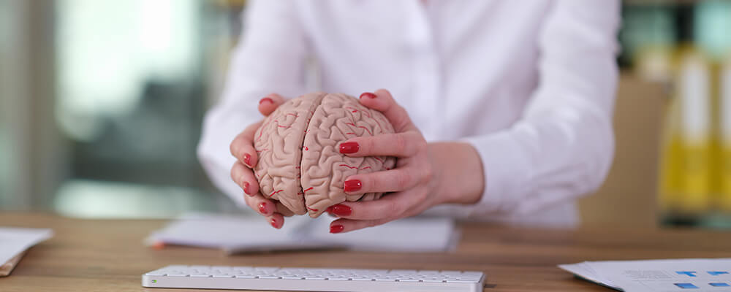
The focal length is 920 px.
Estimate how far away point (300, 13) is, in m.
1.259
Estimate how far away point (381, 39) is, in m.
1.256
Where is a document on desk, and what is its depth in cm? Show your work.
Location: (305, 235)
Opposite edges: (150, 235), (455, 237)
Size in pixels = √((455 − 150)² + (237 − 235)²) = 305 px
Actual size ≈ 33.3 cm
Depth = focal length × actual size ÷ size in pixels = 920 × 33.3 ÷ 305 = 100.4 cm
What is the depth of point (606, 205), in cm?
144.3
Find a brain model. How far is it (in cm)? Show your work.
Location: (315, 151)
Opposite edges: (261, 189), (375, 110)
Size in pixels = √((375 − 261)² + (189 − 110)²) = 139 px
Actual size ≈ 12.2 cm
Depth = focal length × actual size ÷ size in pixels = 920 × 12.2 ÷ 139 = 80.7 cm
